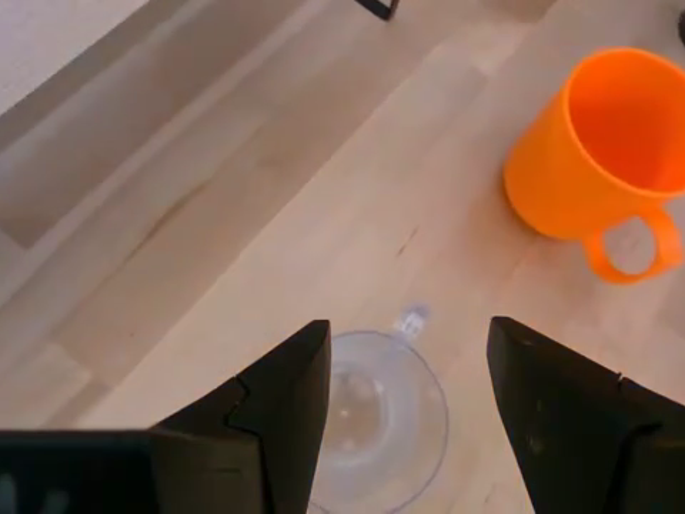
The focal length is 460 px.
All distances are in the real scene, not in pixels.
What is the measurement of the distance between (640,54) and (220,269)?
0.894ft

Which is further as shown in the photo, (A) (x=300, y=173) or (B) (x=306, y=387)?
(A) (x=300, y=173)

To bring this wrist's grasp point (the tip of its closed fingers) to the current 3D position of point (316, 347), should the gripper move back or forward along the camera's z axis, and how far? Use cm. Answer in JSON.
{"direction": "back", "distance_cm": 2.0}

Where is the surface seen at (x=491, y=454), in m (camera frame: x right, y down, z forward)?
(0.090, 0.120, 0.274)

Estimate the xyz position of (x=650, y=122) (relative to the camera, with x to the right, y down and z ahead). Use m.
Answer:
(0.187, -0.082, 0.273)

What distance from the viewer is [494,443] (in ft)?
0.905

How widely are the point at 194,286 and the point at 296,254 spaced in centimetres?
6.3

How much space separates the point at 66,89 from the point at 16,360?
17.1cm

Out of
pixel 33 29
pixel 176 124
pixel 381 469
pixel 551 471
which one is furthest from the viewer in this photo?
pixel 176 124

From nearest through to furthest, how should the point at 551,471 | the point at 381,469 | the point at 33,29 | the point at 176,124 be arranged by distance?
1. the point at 551,471
2. the point at 33,29
3. the point at 381,469
4. the point at 176,124

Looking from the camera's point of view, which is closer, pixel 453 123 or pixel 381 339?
pixel 381 339

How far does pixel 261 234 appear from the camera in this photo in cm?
29.3

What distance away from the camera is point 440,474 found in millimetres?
267

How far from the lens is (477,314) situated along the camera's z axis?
0.973 feet

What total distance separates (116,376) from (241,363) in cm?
6.9

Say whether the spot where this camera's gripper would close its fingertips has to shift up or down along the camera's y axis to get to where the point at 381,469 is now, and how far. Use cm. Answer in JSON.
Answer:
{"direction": "down", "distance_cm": 10.2}

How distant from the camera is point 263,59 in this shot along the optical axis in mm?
327

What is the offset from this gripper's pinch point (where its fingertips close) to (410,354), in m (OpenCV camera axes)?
(0.028, 0.040, 0.175)

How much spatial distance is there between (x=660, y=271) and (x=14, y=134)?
15.34 inches

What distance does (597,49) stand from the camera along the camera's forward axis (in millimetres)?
371

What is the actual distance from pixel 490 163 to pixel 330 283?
5.76 inches

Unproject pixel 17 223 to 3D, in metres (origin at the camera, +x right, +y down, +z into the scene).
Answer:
(-0.190, -0.020, 0.275)

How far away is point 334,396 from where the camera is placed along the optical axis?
0.892 ft

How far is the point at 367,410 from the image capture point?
0.272 meters

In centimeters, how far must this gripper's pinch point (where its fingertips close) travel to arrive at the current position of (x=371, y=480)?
18.7

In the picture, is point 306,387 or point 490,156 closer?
point 306,387

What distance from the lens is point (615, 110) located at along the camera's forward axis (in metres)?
0.282
